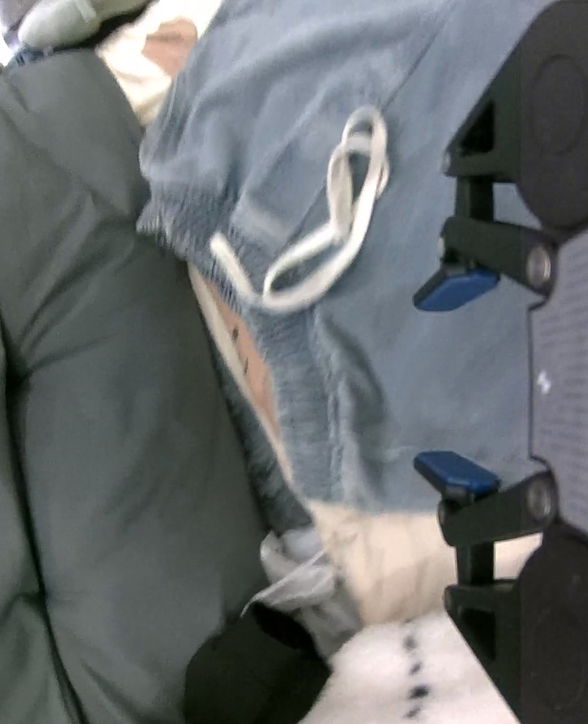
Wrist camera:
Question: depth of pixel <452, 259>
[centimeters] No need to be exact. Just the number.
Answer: 9

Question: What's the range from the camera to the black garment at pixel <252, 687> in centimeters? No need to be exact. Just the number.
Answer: 18

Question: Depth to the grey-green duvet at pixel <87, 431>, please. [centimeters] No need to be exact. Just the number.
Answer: 27

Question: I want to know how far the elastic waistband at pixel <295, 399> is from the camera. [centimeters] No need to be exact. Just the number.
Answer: 24

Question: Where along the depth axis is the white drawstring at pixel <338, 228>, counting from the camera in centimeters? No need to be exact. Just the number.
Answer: 23

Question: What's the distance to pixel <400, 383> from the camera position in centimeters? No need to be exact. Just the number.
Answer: 21

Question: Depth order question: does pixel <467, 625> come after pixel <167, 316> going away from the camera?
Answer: No

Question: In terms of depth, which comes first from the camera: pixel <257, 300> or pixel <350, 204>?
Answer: pixel <350, 204>

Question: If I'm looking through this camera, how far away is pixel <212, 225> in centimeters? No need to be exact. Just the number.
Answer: 29

